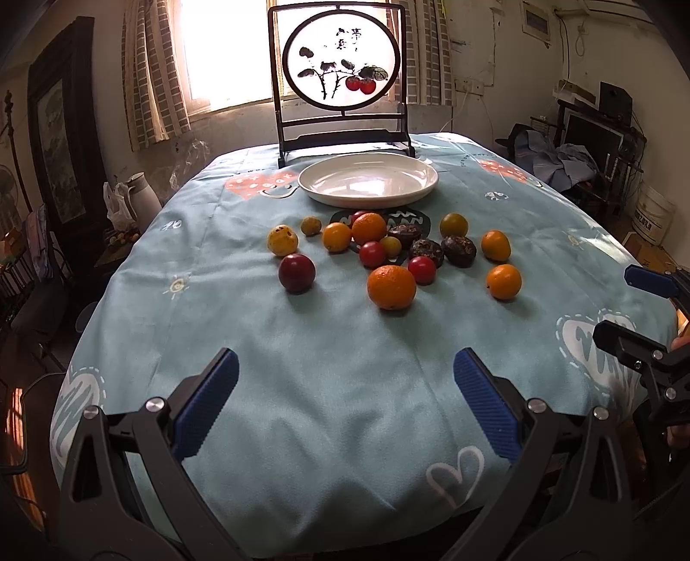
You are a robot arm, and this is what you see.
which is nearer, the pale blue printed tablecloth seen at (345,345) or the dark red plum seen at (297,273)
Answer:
I'd say the pale blue printed tablecloth.
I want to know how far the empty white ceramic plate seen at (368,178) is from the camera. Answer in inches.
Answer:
I'd estimate 19.6 in.
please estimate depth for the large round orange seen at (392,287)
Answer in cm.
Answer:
It's about 23.1 cm away.
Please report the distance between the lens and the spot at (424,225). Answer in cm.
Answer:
Depth: 36.7 cm.
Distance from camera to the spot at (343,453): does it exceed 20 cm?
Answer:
no
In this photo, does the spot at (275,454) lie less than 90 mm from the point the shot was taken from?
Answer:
no
